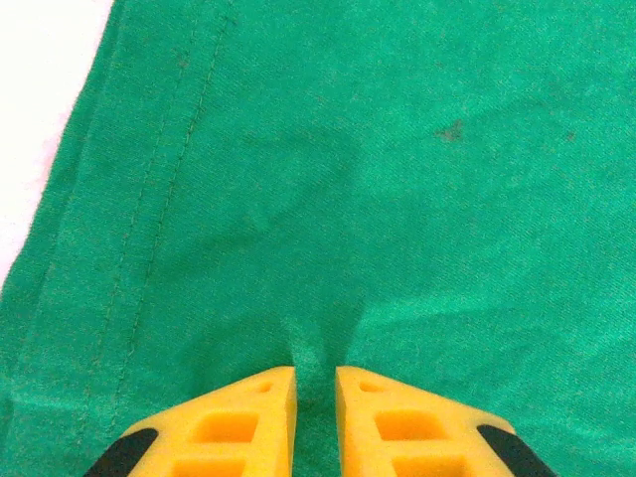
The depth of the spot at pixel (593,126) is 10 cm.
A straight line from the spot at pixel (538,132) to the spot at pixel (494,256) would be 3 cm long.
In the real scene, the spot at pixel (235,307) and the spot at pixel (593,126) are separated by 11 cm, point to point.
